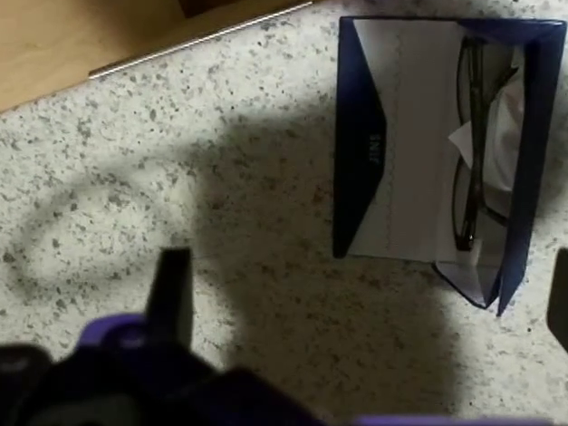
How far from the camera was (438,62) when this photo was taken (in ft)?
1.330

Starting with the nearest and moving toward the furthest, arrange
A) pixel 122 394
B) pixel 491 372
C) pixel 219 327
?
pixel 122 394
pixel 491 372
pixel 219 327

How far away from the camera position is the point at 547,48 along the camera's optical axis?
1.172ft

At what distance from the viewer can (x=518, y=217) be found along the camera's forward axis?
40.2 centimetres

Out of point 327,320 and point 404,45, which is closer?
point 404,45

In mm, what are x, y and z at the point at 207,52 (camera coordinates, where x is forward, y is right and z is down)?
(436, -51, -107)

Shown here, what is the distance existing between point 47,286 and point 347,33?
34.3 centimetres

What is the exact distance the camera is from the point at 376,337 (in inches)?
20.33

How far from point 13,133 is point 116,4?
59.0cm

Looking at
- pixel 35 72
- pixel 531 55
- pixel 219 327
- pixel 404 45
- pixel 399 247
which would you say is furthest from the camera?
pixel 35 72

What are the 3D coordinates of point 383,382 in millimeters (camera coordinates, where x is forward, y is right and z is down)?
(534, 78, 133)

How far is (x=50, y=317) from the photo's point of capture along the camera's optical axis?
59.0 centimetres

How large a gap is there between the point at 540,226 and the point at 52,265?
1.259ft

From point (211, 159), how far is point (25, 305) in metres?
0.248

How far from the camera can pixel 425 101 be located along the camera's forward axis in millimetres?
418

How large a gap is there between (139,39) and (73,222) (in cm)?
63.1

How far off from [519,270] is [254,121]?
19.8cm

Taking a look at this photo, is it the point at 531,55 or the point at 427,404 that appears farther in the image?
the point at 427,404

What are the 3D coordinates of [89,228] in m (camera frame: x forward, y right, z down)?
(0.531, -0.158, 0.013)

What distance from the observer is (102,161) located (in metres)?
0.496

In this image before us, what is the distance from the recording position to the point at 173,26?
1224 mm

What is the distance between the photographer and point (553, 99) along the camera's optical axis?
1.292 ft

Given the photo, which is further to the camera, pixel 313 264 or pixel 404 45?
pixel 313 264
